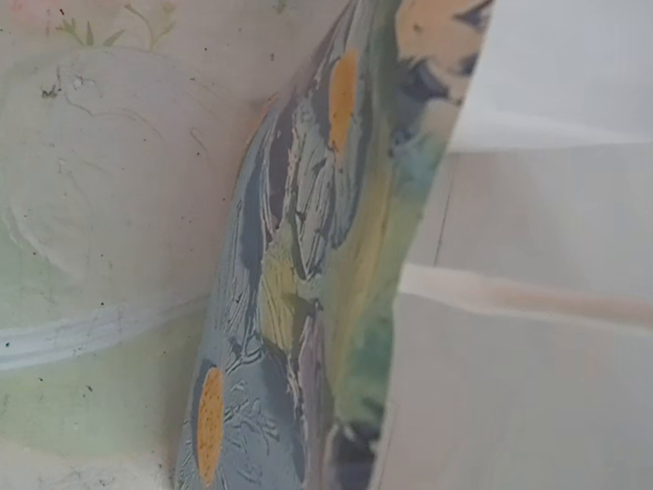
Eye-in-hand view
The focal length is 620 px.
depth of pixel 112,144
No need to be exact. About 31 centimetres
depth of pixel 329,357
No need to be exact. About 9 centimetres
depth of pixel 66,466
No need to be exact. About 31 centimetres
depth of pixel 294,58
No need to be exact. About 33 centimetres
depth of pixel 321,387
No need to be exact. About 9 centimetres
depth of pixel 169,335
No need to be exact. About 32 centimetres
